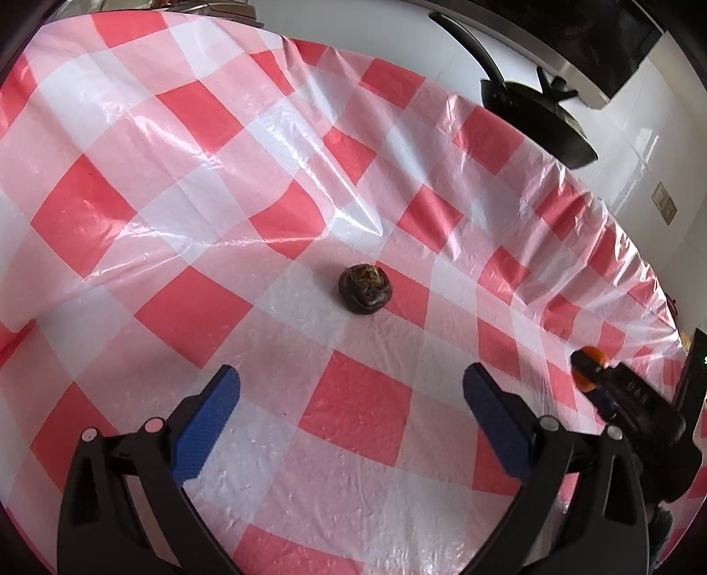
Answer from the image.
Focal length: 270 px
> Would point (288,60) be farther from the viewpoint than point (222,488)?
Yes
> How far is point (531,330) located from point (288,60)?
~41.1 cm
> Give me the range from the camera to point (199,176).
~13.5 cm
